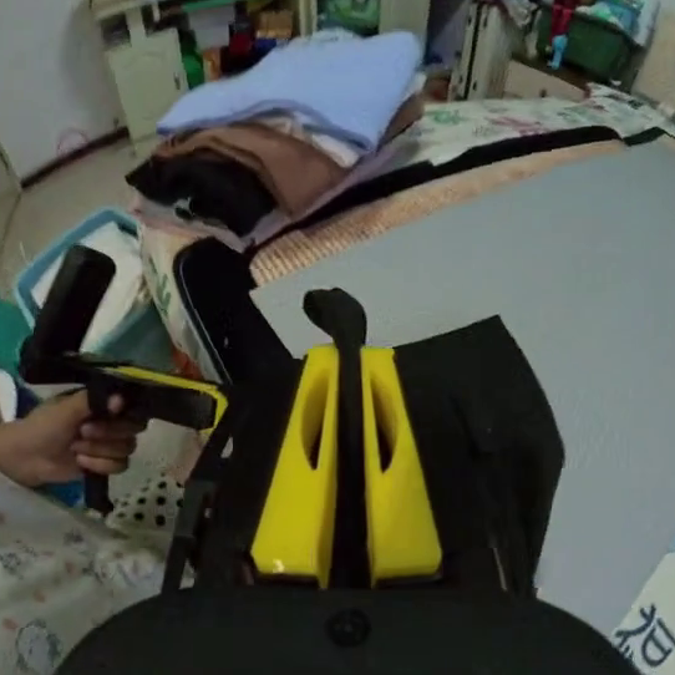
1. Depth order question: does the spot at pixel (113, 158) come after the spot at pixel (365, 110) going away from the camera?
yes
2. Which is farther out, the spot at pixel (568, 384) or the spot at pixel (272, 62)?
the spot at pixel (272, 62)
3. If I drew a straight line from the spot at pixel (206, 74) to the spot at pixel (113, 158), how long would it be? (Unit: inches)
49.3 in
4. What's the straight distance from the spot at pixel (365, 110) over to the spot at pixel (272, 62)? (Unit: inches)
11.2 in
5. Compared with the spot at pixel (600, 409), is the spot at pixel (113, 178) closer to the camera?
no
